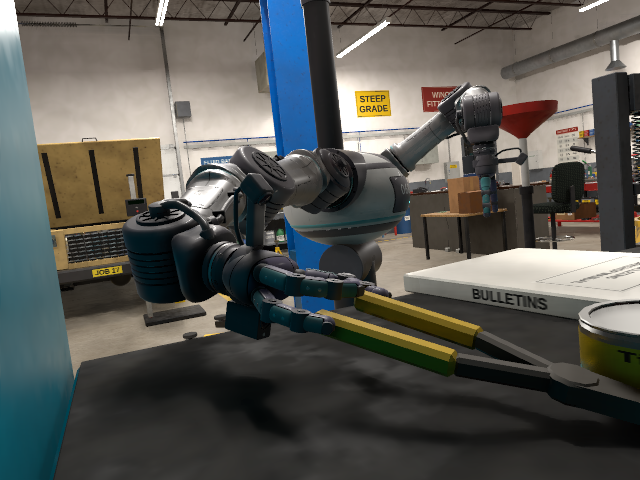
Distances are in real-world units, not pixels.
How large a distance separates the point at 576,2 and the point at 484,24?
2016mm

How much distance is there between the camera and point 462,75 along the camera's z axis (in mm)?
12426

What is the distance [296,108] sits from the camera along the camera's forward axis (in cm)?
374.8

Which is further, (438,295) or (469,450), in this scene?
(438,295)

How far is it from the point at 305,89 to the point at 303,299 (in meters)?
1.603

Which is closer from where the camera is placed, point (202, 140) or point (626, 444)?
point (626, 444)

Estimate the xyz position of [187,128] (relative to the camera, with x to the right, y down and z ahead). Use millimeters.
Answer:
(-2657, -2236, 9963)

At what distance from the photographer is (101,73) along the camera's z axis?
932.7cm

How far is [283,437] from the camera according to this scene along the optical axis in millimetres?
248

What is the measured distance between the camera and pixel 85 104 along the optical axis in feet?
30.342

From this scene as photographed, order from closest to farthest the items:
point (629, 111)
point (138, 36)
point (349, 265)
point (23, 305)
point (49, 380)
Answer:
point (23, 305) → point (49, 380) → point (349, 265) → point (629, 111) → point (138, 36)

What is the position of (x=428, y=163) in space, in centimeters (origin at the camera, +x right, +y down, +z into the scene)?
(257.4, -181.5, 1178.6)

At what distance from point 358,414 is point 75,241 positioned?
5879 millimetres

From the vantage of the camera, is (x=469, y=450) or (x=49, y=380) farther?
(x=49, y=380)

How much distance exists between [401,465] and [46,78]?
34.563 ft

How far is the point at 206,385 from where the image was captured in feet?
1.090

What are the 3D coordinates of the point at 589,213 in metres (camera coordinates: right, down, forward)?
(4.575, -0.450, 8.434)

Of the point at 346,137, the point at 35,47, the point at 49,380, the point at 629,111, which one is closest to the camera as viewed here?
the point at 49,380

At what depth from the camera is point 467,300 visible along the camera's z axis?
475 mm

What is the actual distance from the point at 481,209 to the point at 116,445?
21.243 feet

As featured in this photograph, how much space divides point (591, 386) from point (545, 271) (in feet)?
0.928

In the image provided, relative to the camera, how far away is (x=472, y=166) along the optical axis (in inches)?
34.54

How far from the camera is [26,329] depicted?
0.260 meters
